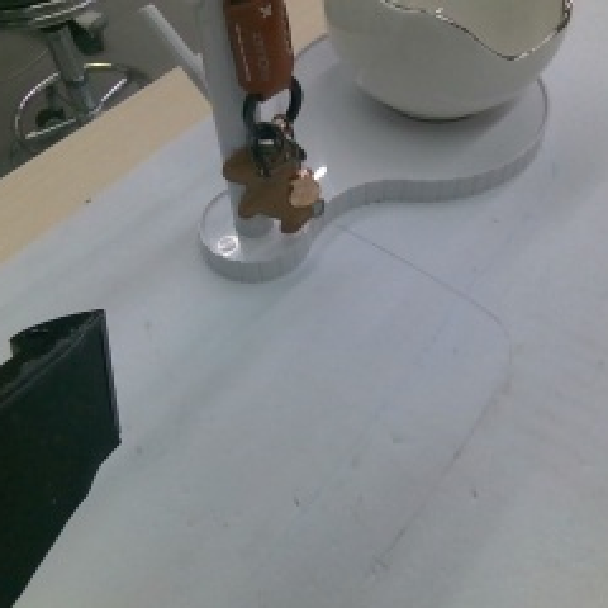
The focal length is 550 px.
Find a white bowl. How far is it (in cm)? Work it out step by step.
Location: (442, 57)
Endpoints: (343, 59), (551, 59)
Size in pixels = 551 - 343 = 208 px
Real size ≈ 10.9 cm
Distance = focal length × real size / size in pixels = 550 × 10.9 / 208 = 28.8 cm
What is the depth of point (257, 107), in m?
0.209
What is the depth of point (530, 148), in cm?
31.5
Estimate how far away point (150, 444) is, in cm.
23.3
